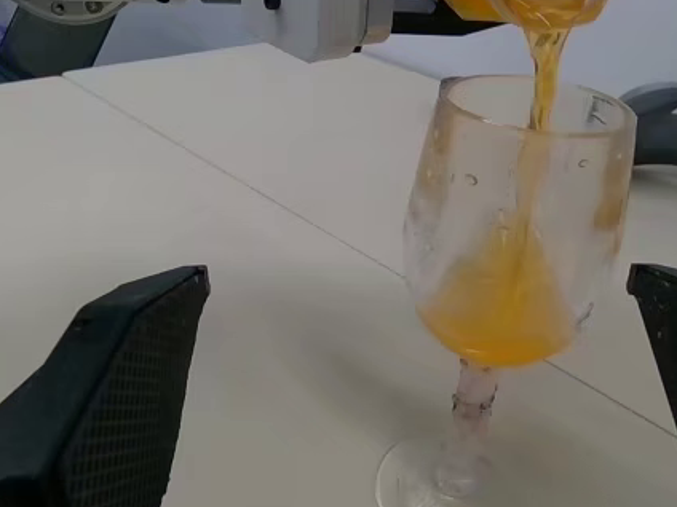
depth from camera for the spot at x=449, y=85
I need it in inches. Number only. 7.3
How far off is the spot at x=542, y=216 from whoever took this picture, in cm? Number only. 18.2
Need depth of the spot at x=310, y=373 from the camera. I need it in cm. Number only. 32.6
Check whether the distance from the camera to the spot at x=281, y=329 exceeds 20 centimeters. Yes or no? Yes
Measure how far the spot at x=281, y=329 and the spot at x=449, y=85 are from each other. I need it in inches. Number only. 8.0
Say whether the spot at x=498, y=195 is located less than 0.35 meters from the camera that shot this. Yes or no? Yes
